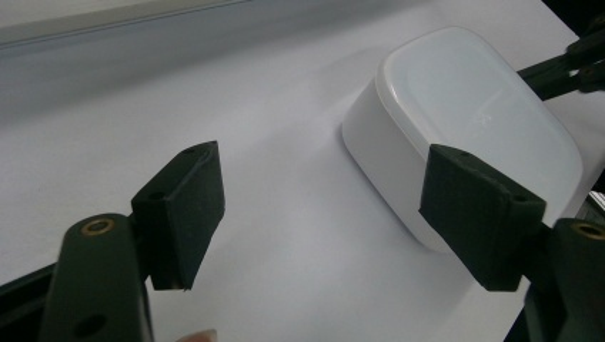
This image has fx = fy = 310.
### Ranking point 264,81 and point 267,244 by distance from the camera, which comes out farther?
point 264,81

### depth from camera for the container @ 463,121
6.5 in

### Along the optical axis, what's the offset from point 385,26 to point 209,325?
-5.8 in

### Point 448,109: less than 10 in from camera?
yes

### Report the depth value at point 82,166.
5.9 in

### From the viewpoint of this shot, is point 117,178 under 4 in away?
no

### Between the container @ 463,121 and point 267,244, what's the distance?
4.9 in

